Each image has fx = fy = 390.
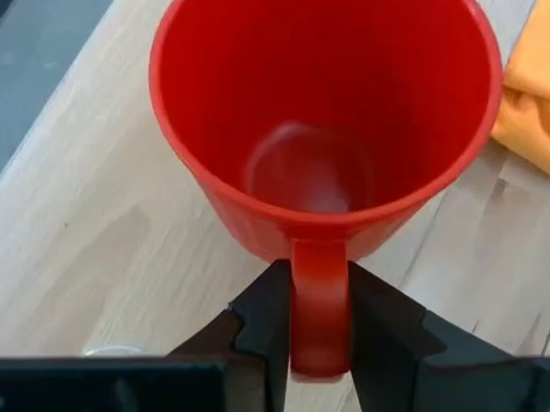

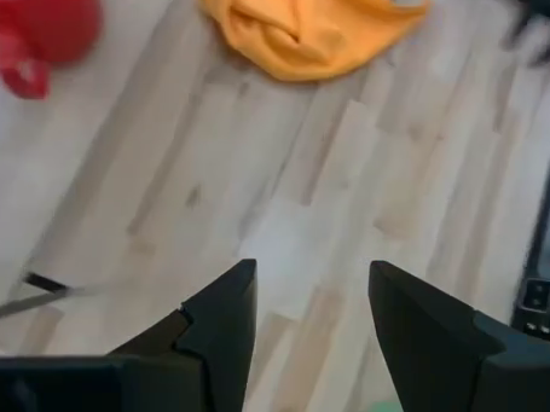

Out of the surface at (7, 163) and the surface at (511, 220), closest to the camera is the surface at (7, 163).
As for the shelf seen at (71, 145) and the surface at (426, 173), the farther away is the surface at (426, 173).
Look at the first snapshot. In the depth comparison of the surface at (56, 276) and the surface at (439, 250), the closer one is the surface at (56, 276).
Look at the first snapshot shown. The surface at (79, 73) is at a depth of 21.4 cm.
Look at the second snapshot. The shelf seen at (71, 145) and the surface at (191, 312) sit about 26.7 cm from each other.
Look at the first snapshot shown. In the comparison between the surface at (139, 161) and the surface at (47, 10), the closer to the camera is the surface at (139, 161).
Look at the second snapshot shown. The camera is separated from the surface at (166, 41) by 46.9 cm.
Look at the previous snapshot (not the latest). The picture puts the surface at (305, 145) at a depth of 16.0 cm.
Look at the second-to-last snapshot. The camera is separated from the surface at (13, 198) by 20.4 cm.
